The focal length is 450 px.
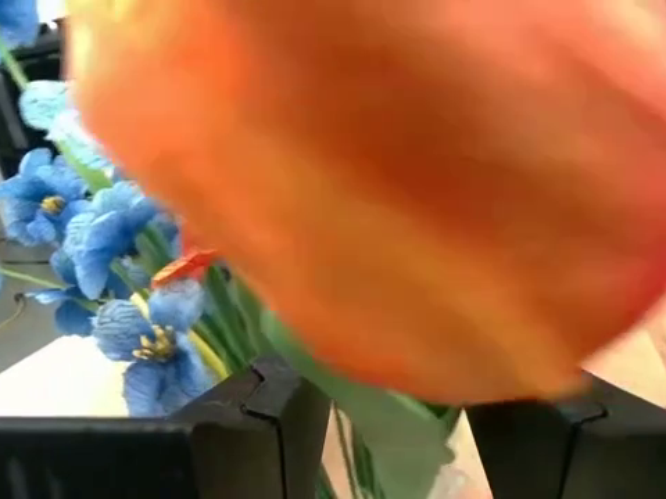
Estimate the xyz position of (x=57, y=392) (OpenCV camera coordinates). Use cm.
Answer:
(-15.5, 8.1, 25.2)

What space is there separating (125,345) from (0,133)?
16.078 ft

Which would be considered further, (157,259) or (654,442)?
(157,259)

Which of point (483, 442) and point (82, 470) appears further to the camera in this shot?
point (483, 442)

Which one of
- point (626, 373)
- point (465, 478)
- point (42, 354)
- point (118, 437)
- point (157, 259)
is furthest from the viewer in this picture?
point (626, 373)

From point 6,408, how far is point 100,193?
188 millimetres

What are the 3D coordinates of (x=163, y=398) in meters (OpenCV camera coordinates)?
(-0.041, 0.036, 0.109)

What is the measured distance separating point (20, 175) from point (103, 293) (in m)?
0.062

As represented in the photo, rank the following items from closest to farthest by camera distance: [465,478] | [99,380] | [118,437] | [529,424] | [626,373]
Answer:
1. [118,437]
2. [529,424]
3. [99,380]
4. [465,478]
5. [626,373]

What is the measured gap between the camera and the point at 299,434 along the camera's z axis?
0.069 meters

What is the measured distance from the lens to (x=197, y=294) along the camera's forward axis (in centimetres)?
11.5

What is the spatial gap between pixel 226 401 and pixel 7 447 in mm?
30

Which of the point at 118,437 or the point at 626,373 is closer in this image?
the point at 118,437

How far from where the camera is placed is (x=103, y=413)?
23.1 centimetres

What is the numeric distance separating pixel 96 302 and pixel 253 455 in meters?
0.116

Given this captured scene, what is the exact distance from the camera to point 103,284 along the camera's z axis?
132mm

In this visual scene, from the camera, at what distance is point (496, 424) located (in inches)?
3.15

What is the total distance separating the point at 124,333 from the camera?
4.21 inches

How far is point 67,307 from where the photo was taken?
14.5cm

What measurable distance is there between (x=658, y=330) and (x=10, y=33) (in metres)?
0.584

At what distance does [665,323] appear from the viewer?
1.583 ft

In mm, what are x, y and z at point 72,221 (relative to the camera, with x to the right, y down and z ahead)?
(-77, -8, 134)

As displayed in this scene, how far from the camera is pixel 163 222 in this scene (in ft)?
0.442
